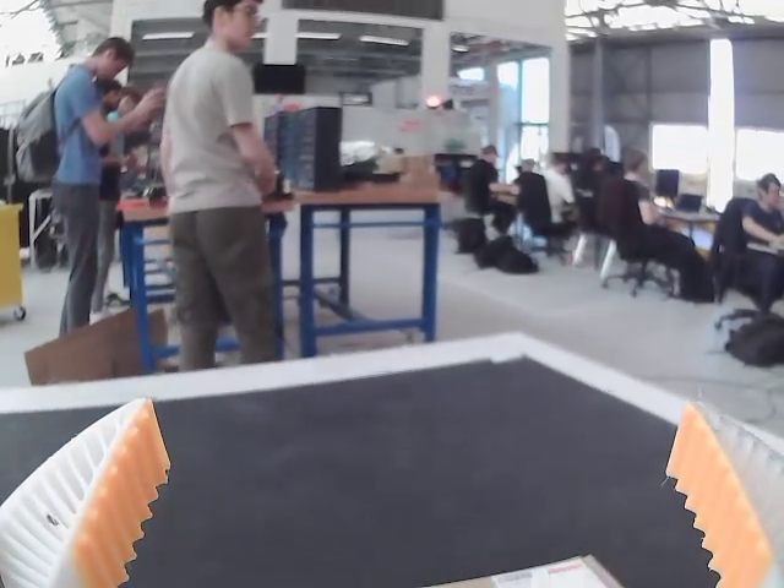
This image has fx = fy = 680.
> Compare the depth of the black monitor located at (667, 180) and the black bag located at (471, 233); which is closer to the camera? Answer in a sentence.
It looks like the black monitor is nearer.
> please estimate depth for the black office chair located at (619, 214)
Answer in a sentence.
It's 533.5 cm away.
